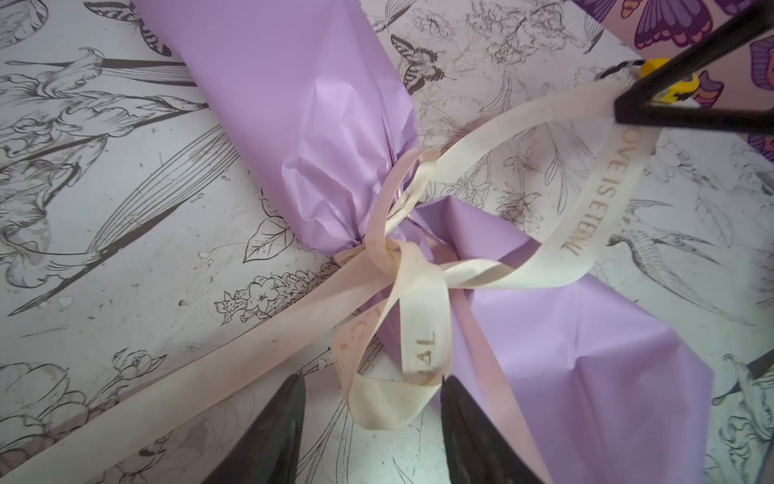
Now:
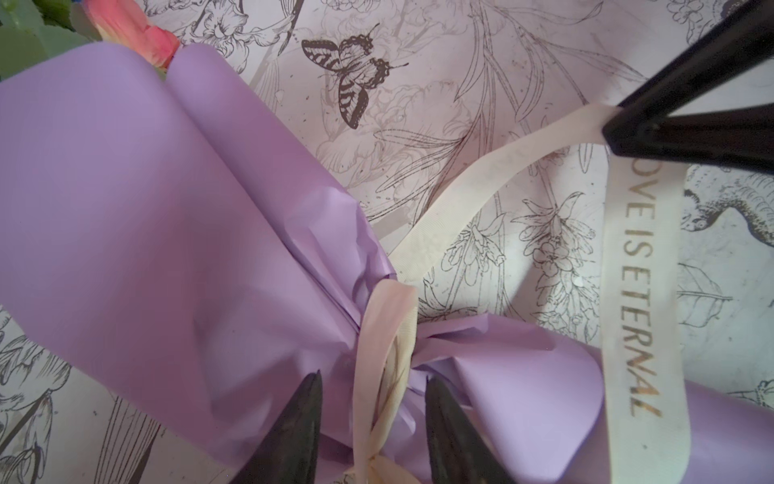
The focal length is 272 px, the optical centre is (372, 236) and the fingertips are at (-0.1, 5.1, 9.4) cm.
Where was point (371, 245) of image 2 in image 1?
[413, 133]
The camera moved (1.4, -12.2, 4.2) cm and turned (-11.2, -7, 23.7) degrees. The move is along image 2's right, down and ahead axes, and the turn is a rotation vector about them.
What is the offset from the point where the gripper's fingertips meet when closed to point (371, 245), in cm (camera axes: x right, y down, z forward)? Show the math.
Match in image 1: (413, 133)
Lens distortion: small
With the camera's turn undone = (413, 133) rotated by (11.2, 7, -23.7) degrees = (390, 49)
Shift in y = 49 − 245 = -196 px
Pixels from centre = 49 − 236 = -187 px
Depth = (focal length × move down − pixels from centre × move ahead) ÷ shift = (272 × (-12.2) − (-187) × 4.2) ÷ (-196) = (-3318.4 − (-785.4)) ÷ (-196) = -2533 ÷ (-196) = 12.9 cm
Right of the camera = (x − centre x) × depth ÷ focal length = (371 − 372) × 12.9 ÷ 272 = 0.0 cm
Down from the camera = (y − centre y) × depth ÷ focal length = (245 − 236) × 12.9 ÷ 272 = 0.4 cm
Offset = (right, down, depth) − fingertips = (0.0, 0.4, 12.9) − (-0.1, 5.1, 9.4) = (0.1, -4.7, 3.5) cm
Between the fingers? no
